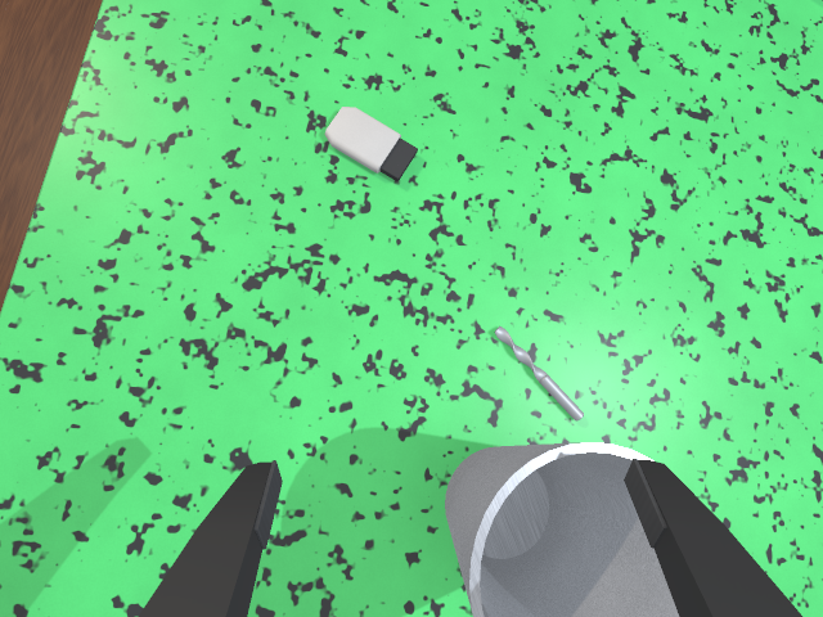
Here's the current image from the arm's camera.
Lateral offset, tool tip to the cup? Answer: 5.5 cm right to line up with the cup.
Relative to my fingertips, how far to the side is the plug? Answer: It's 3.3 cm left.
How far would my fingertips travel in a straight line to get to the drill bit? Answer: The gap is 12.6 cm.
